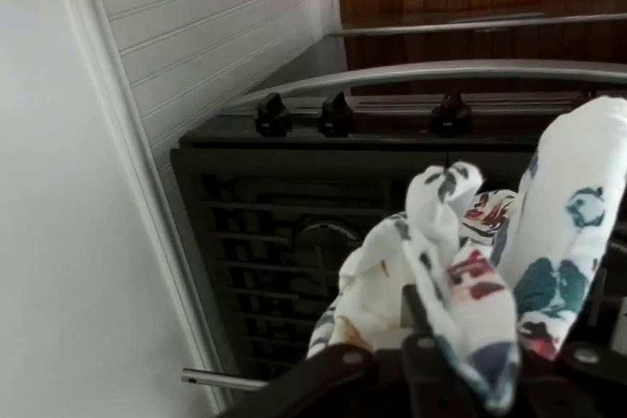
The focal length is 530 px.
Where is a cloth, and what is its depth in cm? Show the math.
Location: (543, 256)
Opposite edges: (405, 201), (590, 282)
Apparent size = √((590 − 405)² + (282 − 201)²) = 202 px
Actual size ≈ 5.4 cm
Distance = focal length × actual size / apparent size = 530 × 5.4 / 202 = 14.2 cm
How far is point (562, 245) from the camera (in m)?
0.139
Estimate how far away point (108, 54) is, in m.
0.695
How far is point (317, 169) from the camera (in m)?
0.656
